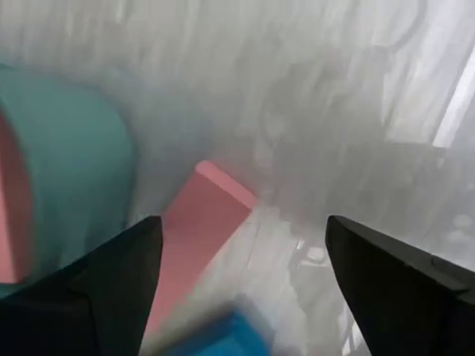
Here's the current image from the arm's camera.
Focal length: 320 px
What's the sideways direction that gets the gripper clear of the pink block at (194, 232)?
right
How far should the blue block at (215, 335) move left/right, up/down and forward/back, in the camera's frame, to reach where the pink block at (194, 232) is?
left: 0.7 cm, up: 4.5 cm and back: 1.6 cm
